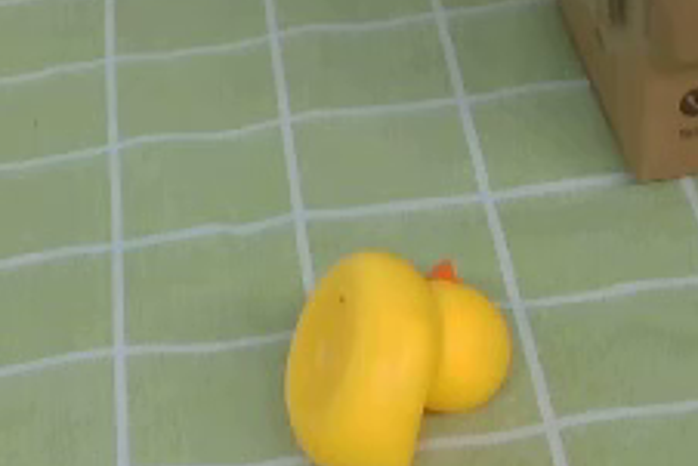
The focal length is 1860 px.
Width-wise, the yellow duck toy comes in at 51 millimeters.
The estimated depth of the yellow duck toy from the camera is 400 millimeters.
